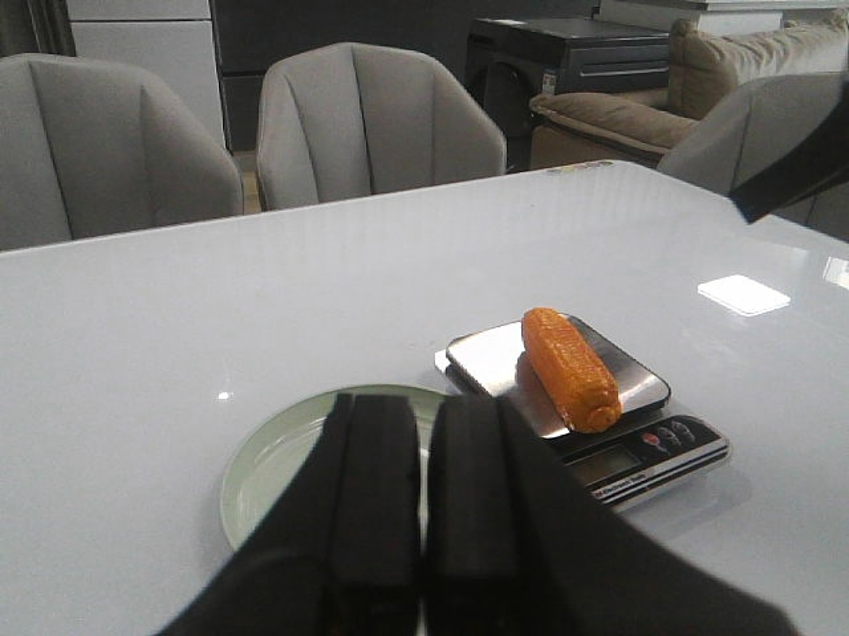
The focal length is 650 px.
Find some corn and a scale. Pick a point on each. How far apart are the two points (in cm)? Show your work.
Corn: at (581, 390), depth ≈ 44.0 cm
Scale: at (653, 449), depth ≈ 46.3 cm
Gap across the image ≈ 7.2 cm
Depth gap = 46.3 − 44.0 = 2.3 cm
Total distance = √(gap across the image² + depth gap²) = √(7.2² + 2.3²) = 7.6 cm
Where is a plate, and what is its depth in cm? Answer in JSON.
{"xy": [272, 453], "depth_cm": 46.0}
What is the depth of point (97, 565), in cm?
39.2
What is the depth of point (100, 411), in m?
0.519
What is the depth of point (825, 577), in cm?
40.0
